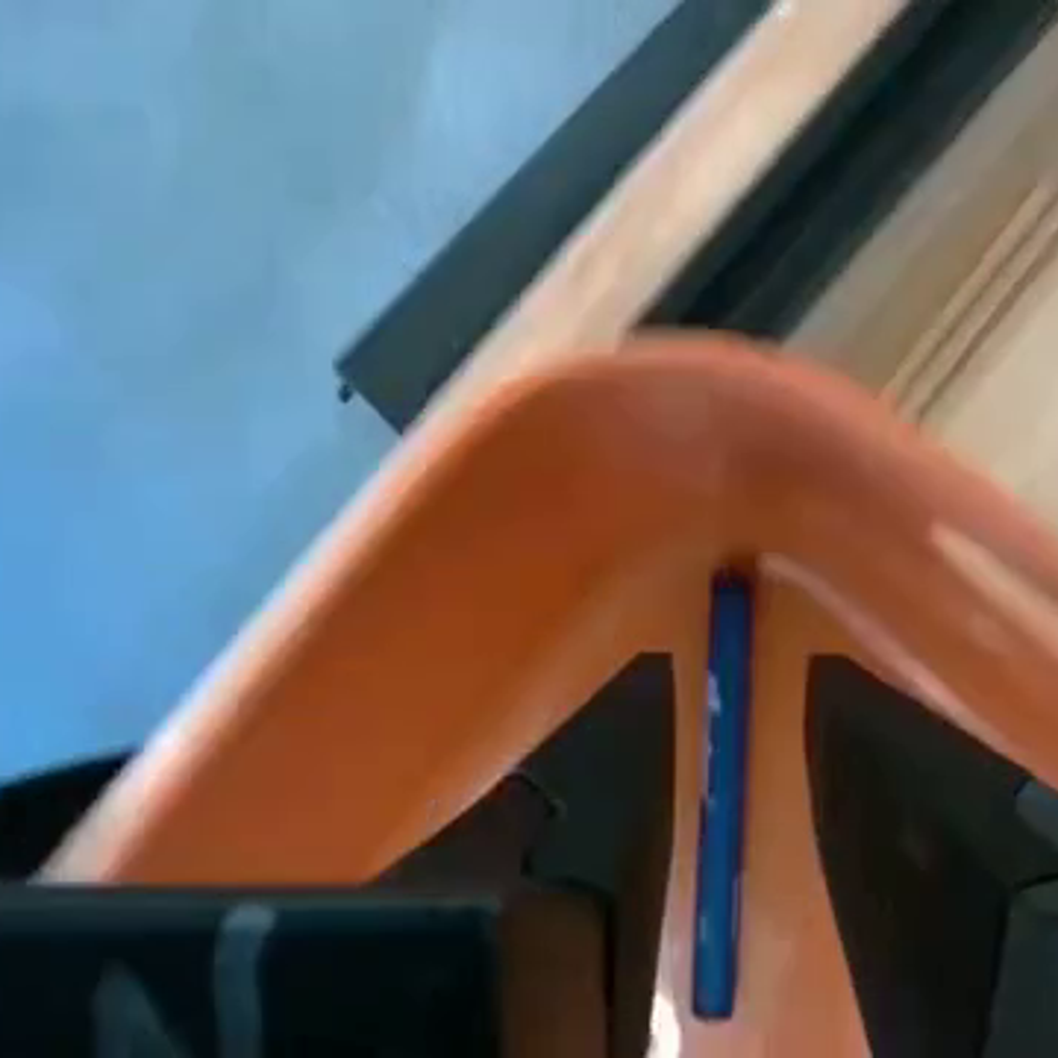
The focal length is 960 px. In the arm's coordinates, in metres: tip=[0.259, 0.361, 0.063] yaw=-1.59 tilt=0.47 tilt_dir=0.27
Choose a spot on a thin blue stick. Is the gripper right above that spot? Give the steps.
Thin blue stick: at (724, 809)
Where the gripper would land: (778, 678)
Offset right in the picture ≈ -0.010 m
Offset up in the picture ≈ -0.023 m
Picture right, in the arm's axes = (cos(yaw), sin(yaw)) = (cos(-1.59), sin(-1.59)) = (-0.019, -1.000)
Picture up, in the arm's axes = (-sin(yaw), cos(yaw)) = (1.000, -0.019)
Move = offset right × picture right + offset up × picture up = -0.010 × (-0.019, -1.000) + (-0.023) × (1.000, -0.019) = (-0.023, 0.010) m
Goal = tip + move = (0.259, 0.361) + (-0.023, 0.010) = (0.236, 0.371) m
Length of the move = √((-0.023)² + 0.010²) = 0.025 m
Lined up (within 0.02 m)? 0.025 ≥ 0.02, so no
